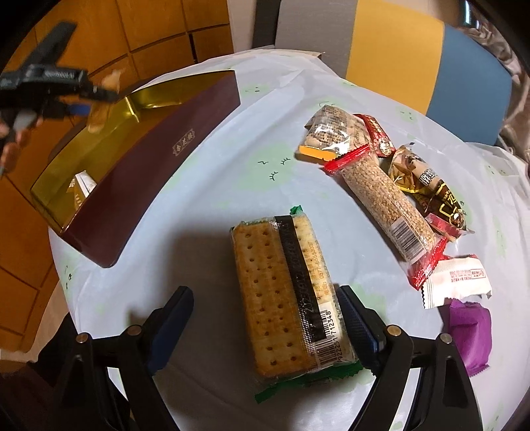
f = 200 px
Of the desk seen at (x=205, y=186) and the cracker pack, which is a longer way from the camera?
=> desk
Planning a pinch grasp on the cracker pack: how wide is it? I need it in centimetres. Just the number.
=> 4.8
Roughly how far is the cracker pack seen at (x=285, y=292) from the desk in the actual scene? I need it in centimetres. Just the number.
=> 11.4
